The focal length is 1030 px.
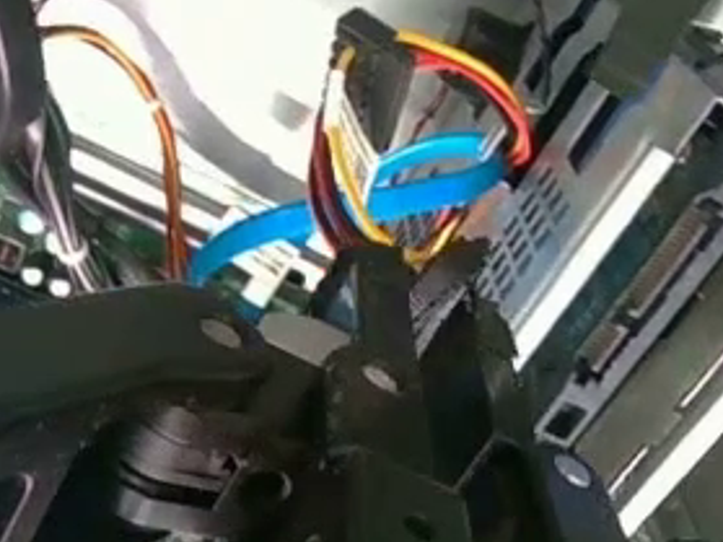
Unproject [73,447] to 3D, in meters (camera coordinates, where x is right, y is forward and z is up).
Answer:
(-0.028, 0.098, -0.017)

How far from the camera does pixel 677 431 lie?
0.651ft

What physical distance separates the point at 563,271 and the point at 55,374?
11.8cm

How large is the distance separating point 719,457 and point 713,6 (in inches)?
6.84

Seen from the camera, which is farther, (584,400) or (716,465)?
(716,465)

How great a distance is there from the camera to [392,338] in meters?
0.131

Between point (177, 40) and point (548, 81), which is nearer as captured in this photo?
point (548, 81)

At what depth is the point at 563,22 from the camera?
10.42 inches

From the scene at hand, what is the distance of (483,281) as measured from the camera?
0.759 ft

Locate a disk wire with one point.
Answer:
(395,60)

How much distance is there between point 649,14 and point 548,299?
0.060m

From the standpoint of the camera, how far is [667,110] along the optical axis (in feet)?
0.621

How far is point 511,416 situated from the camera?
0.432 ft

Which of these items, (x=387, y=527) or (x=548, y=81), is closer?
(x=387, y=527)

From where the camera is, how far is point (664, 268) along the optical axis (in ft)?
0.606

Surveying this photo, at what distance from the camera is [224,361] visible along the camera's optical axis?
11.1 centimetres

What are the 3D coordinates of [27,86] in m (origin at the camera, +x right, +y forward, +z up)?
(-0.064, 0.201, 0.035)

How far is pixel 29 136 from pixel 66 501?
0.149 metres
